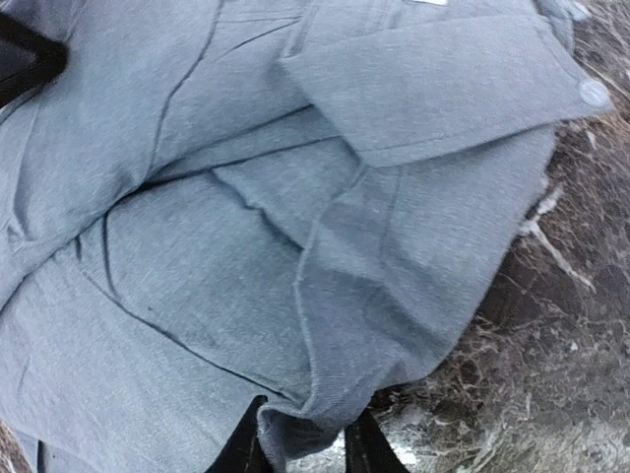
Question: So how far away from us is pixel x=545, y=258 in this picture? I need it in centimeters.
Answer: 11.5 cm

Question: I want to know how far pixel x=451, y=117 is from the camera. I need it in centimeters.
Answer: 10.0 cm

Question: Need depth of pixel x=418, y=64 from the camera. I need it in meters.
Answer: 0.098 m

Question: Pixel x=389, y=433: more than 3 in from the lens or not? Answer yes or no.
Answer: yes

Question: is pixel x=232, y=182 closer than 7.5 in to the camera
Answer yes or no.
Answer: yes

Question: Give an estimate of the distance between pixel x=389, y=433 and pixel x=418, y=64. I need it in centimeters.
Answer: 13.7 cm

